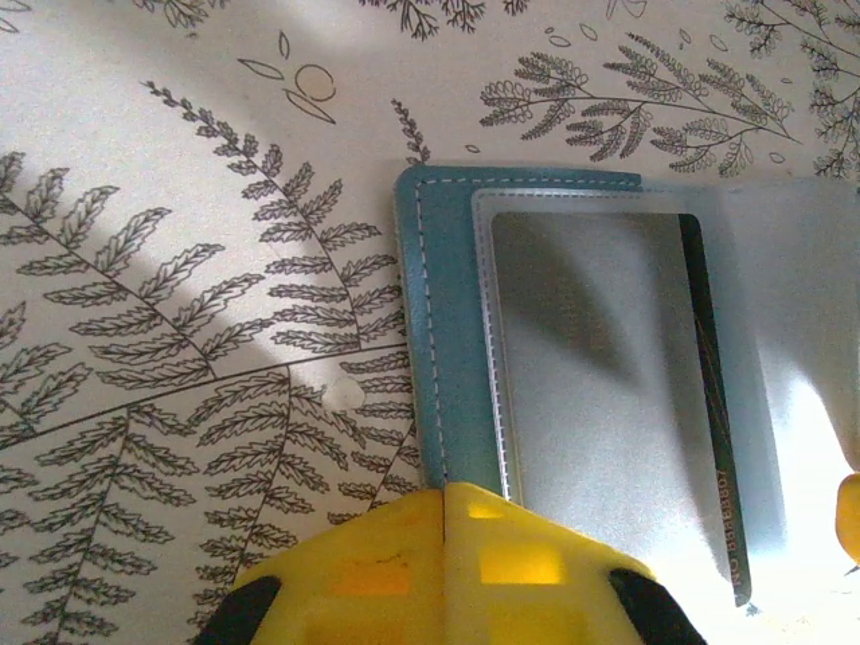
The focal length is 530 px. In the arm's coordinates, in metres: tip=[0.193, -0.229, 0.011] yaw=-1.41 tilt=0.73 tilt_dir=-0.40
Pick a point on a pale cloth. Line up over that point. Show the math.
Pale cloth: at (202, 309)
Going straight down, the gripper lands at: (437, 511)
Gap right in the image ≈ -0.042 m
Gap up in the image ≈ 0.035 m
Image right, in the arm's axes = (cos(yaw), sin(yaw)) = (cos(-1.41), sin(-1.41)) = (0.160, -0.987)
Image up, in the arm's axes = (-sin(yaw), cos(yaw)) = (0.987, 0.160)
Move = gap right · image right + gap up · image up = -0.042 · (0.160, -0.987) + 0.035 · (0.987, 0.160) = (0.028, 0.047) m
Goal = tip + move = (0.193, -0.229) + (0.028, 0.047) = (0.221, -0.182) m
Length of the move = √(0.028² + 0.047²) = 0.055 m
Already lined up (within 0.02 m)? 0.055 ≥ 0.02, so no
